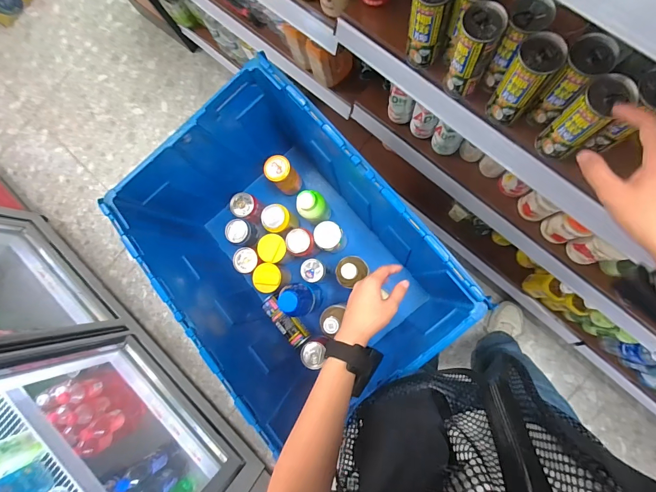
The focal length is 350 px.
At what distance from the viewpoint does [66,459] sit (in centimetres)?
91.2

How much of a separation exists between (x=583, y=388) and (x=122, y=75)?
2075 millimetres

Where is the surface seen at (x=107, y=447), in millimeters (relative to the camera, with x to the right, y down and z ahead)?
(-700, 640, 1112)

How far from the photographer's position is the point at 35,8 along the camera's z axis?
4.914ft

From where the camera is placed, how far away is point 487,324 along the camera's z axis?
46.54 inches

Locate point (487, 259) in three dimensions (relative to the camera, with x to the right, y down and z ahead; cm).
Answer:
(51.3, 4.3, 112.7)

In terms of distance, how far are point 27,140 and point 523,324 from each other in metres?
2.073

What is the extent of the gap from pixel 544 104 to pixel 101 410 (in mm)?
1362

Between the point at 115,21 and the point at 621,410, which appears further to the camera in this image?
the point at 115,21

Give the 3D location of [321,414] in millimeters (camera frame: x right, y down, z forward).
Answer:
(-8, 197, 409)

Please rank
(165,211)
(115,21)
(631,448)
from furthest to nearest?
(115,21), (631,448), (165,211)

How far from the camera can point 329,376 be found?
0.431 m

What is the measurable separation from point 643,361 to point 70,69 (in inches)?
89.20

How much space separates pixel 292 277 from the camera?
85.9 cm

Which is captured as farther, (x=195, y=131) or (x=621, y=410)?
(x=621, y=410)

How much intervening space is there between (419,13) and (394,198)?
25.0 cm

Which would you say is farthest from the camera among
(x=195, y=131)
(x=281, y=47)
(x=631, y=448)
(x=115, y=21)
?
(x=115, y=21)

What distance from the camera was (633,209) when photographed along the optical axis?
31.2 cm

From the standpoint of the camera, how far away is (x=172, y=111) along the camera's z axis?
4.817 feet

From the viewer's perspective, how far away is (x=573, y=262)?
77.1 centimetres

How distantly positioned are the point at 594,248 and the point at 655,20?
54.7 cm

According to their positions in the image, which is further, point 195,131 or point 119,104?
point 119,104

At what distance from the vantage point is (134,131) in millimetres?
1414
